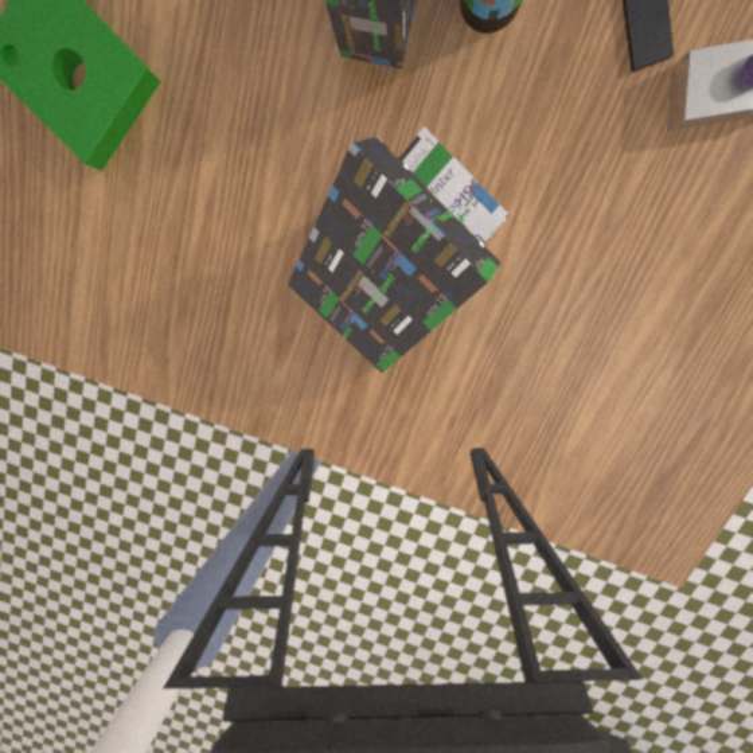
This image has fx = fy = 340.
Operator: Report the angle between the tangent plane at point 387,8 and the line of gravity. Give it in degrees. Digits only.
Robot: 0
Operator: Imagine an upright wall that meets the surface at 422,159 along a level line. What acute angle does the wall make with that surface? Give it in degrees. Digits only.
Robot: 90
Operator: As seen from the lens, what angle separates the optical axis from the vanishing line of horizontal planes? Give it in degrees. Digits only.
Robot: 76
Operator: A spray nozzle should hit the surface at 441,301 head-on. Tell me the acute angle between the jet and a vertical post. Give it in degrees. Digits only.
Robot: 37
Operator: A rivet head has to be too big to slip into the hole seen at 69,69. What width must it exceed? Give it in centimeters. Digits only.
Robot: 3.2
